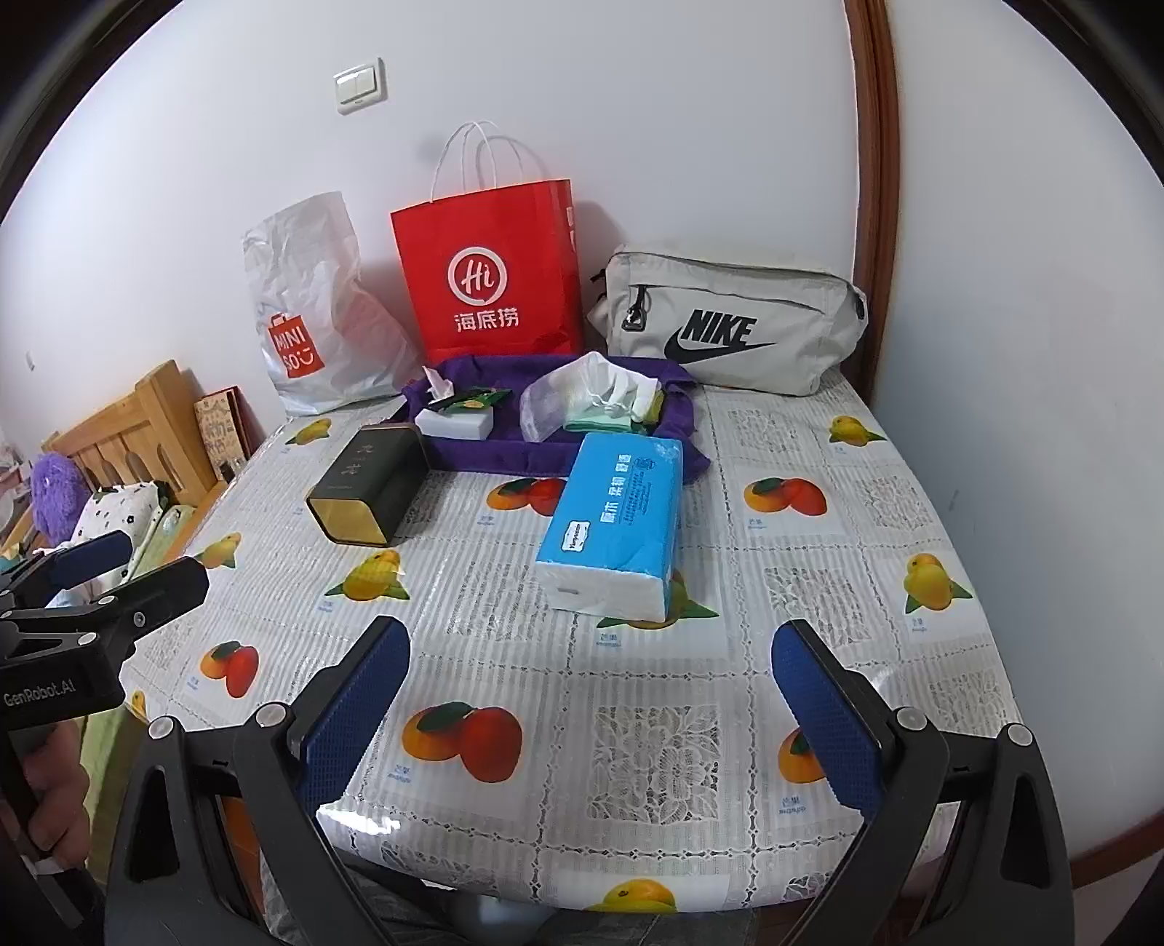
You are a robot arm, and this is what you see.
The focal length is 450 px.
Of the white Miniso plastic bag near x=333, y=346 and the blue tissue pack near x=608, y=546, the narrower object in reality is the blue tissue pack.
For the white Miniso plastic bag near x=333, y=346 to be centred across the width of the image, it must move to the right.
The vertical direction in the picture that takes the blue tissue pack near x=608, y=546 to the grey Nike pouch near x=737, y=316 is up.
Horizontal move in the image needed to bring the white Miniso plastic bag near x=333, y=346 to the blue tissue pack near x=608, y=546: right.
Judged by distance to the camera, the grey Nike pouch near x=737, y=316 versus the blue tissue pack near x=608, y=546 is farther.
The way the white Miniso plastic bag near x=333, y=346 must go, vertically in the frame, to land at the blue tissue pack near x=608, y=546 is down.
